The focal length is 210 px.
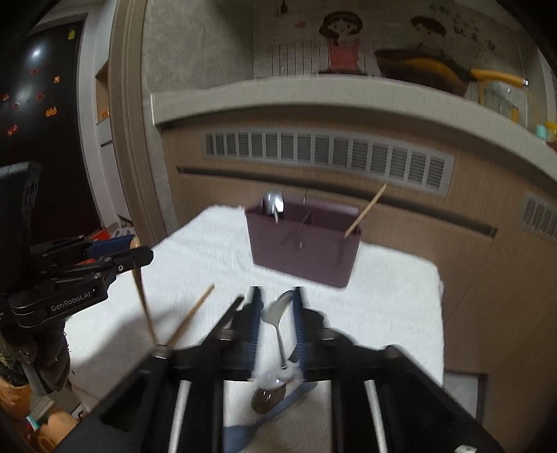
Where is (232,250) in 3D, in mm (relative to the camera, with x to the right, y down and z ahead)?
(-90, 28, 424)

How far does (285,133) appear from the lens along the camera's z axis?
406 mm

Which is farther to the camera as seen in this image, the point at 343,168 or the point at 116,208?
the point at 116,208

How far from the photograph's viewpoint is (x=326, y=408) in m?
0.174

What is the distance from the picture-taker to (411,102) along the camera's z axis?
0.802ft

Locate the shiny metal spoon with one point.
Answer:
(279, 314)

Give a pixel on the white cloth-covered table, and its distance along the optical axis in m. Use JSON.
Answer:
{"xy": [390, 307], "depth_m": 0.286}

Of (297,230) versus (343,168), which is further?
(343,168)

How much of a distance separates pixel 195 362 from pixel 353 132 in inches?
15.84

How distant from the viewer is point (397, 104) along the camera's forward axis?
0.849 ft

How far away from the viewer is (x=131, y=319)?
0.269 meters

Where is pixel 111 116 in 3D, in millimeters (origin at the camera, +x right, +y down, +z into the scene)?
(-555, -401, 472)

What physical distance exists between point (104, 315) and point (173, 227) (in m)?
0.518

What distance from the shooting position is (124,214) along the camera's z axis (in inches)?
58.71

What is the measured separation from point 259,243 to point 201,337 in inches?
6.95

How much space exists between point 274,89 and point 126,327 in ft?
1.611

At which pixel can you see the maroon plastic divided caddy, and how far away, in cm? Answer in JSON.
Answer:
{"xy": [306, 244], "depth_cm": 31.3}

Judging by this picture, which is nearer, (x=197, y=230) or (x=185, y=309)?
(x=185, y=309)

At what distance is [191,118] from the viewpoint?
0.495m

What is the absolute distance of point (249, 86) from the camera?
35.9 centimetres
